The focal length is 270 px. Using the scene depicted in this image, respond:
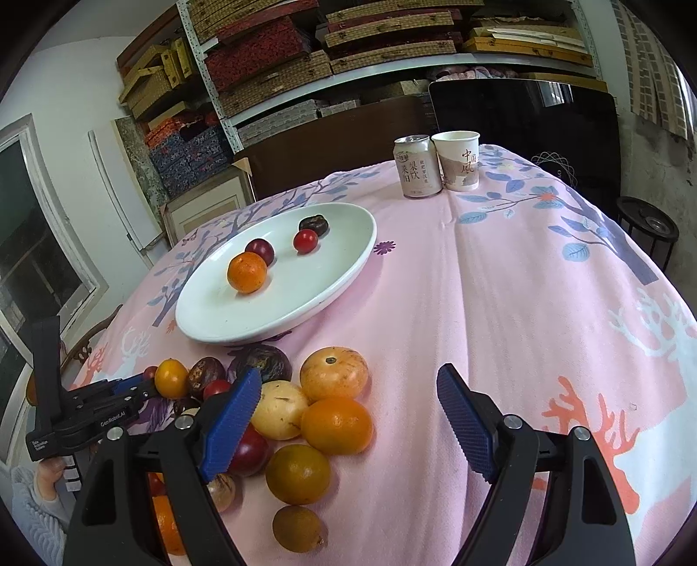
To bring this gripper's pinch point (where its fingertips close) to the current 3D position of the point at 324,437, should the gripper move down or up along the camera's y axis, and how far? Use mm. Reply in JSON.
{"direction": "down", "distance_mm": 38}

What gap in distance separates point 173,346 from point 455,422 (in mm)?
321

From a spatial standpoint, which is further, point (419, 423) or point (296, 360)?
point (296, 360)

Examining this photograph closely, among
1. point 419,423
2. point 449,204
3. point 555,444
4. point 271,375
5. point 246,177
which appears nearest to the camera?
point 555,444

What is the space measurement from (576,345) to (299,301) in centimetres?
23.8

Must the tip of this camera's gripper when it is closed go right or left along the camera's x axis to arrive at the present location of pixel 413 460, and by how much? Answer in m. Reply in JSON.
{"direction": "right", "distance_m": 0.033}

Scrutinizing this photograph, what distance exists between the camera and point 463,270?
0.735 ft

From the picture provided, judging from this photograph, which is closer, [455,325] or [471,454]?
[471,454]

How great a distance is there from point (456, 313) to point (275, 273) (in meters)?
0.21

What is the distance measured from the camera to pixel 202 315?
27.6 cm

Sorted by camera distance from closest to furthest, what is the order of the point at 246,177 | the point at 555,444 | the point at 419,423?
1. the point at 555,444
2. the point at 419,423
3. the point at 246,177

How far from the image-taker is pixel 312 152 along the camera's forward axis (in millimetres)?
1031

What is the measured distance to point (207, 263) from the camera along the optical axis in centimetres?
34.5

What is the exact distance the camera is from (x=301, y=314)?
0.20 meters

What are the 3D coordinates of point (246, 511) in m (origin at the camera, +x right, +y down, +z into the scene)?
(-0.066, 0.136, 0.120)

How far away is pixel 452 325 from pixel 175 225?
154.7 centimetres

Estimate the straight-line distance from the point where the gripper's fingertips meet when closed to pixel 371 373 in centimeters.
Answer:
5.4

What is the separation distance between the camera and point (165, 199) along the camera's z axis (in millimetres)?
1284

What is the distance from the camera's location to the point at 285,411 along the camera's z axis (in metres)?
0.15

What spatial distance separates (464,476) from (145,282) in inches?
25.49

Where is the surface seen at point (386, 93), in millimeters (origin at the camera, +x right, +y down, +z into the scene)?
(157, -888, 913)

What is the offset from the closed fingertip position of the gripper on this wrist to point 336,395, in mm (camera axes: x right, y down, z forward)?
(-9, 22, 22)

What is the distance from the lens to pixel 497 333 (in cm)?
16.5

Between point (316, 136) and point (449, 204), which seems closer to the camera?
point (449, 204)

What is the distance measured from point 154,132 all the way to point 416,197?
1.62 m

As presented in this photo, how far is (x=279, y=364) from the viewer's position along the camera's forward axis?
18.8 centimetres

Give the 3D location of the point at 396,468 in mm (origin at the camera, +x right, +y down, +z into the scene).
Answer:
(25, 94, 124)
